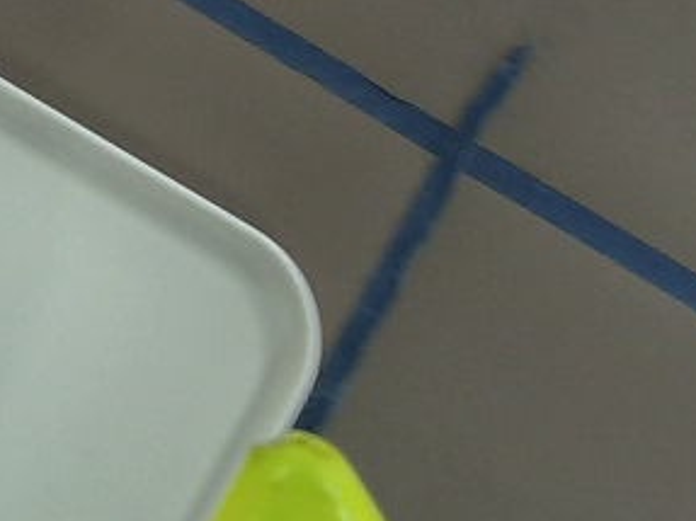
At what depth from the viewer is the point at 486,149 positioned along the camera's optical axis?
35.1 centimetres

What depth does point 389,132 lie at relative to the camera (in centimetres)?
34.6

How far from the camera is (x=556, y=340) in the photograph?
353 millimetres

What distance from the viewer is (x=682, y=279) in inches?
14.18

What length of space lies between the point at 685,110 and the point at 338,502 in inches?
10.08

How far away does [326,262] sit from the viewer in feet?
1.118

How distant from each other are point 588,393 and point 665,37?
0.368 feet

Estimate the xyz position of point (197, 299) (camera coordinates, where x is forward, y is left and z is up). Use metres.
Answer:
(0.331, 0.044, -0.012)

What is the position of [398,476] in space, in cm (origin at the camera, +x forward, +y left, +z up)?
(34.3, -1.4, -6.4)

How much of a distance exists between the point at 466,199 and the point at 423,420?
6.7 centimetres

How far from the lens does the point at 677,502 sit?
1.174ft

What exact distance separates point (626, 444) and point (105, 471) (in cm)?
15.5

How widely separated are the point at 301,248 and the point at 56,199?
7.4 centimetres

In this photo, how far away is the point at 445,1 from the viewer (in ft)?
1.148

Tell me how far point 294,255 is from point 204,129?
0.046 meters

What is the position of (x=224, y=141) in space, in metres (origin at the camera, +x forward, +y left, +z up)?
(0.336, 0.037, 0.036)

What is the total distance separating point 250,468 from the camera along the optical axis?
0.155 metres

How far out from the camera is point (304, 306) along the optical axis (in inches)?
12.95
